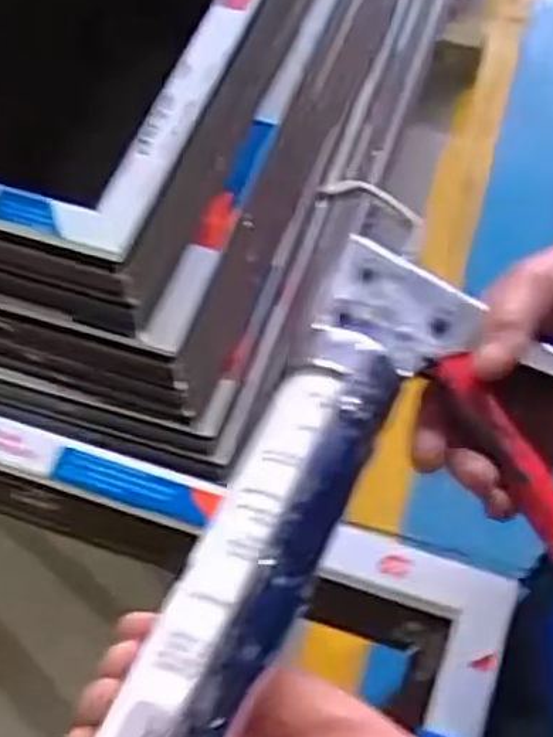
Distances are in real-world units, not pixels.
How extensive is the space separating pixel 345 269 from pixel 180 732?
22.6cm

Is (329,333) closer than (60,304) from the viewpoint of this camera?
Yes

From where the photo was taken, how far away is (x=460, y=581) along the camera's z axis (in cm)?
53.5

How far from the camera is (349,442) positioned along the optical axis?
38.0cm

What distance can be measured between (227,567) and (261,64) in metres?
0.70

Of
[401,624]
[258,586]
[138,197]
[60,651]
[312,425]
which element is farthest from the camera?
[60,651]

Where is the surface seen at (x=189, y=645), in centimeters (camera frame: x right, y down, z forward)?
(-3.1, 10.1, 32.4)

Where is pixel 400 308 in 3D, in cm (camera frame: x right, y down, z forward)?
(6.0, -2.8, 43.2)

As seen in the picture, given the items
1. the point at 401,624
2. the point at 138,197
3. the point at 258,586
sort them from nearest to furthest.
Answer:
the point at 258,586
the point at 401,624
the point at 138,197

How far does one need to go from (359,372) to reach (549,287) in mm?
115

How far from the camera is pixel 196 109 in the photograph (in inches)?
27.36

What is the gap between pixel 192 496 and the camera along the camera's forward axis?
57.5 cm

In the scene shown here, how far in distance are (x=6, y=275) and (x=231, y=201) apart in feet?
0.67

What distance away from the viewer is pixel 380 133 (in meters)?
1.46

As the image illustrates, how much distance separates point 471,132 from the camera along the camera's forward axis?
1.86m

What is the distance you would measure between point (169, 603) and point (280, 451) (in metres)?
0.07

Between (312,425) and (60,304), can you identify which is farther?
(60,304)

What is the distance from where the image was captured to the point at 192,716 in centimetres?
31.0

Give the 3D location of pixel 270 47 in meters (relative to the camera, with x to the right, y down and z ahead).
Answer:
(-0.005, -0.318, 0.921)

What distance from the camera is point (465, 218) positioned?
189.1 centimetres

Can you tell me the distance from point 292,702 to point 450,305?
200 mm

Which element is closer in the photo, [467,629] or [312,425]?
[312,425]

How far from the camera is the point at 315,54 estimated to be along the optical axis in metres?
0.98
